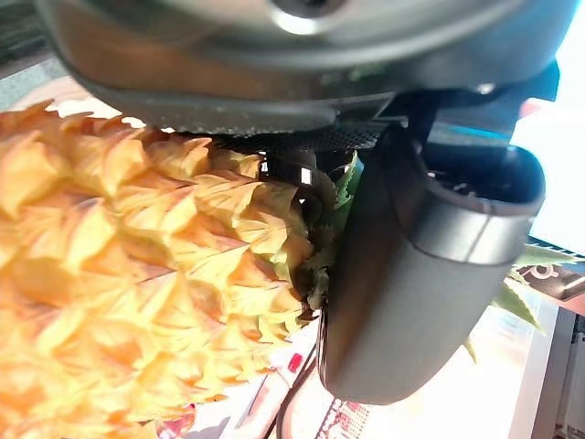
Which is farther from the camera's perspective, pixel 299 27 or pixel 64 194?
pixel 64 194

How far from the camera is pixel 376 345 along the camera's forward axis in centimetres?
6.6

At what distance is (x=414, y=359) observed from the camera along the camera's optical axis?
0.068 m

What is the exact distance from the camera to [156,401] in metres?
0.078

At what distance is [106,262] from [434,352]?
3.18 inches

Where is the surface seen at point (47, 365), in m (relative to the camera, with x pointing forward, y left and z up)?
(0.063, 0.059, -0.031)

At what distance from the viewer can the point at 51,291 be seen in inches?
2.42

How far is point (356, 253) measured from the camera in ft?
0.207

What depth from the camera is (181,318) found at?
70 millimetres

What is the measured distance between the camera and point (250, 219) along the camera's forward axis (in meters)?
0.074

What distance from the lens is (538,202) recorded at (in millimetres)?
50

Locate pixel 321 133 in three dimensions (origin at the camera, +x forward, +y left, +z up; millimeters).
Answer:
(72, -4, 26)

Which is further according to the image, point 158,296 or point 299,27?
point 158,296

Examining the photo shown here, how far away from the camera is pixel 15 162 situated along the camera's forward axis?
5.8cm

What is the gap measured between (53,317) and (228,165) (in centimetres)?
5.4

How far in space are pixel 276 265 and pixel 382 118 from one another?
0.045 m

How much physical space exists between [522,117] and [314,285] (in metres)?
0.060

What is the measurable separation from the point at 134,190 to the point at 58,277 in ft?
0.082

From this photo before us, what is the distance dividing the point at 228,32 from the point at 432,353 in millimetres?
77

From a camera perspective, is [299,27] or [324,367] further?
[324,367]

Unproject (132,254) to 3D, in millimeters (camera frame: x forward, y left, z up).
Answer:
(68, 42, -6)
